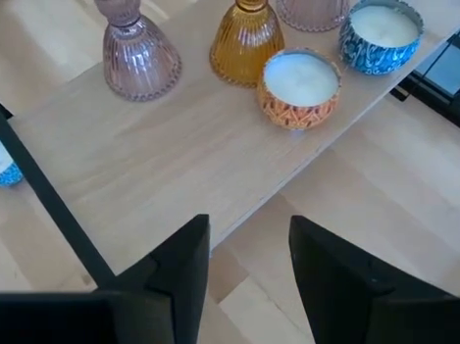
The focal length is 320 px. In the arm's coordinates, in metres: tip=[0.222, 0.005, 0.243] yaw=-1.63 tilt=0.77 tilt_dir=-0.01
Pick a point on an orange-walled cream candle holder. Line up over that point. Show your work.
Orange-walled cream candle holder: at (301, 90)
Where the gripper would land: (246, 289)
Error right in the image ≈ 0.041 m
Error up in the image ≈ 0.124 m
Image right, in the arm's axes = (cos(yaw), sin(yaw)) = (cos(-1.63), sin(-1.63)) = (-0.059, -0.998)
Image up, in the arm's axes = (-sin(yaw), cos(yaw)) = (0.998, -0.059)
Move = error right × image right + error up × image up = 0.041 × (-0.059, -0.998) + 0.124 × (0.998, -0.059) = (0.121, -0.048) m
Goal = tip + move = (0.222, 0.005) + (0.121, -0.048) = (0.343, -0.043) m
Distance to move = √(0.121² + (-0.048)²) = 0.130 m
Already lined up (within 0.02 m)? 0.130 ≥ 0.02, so no
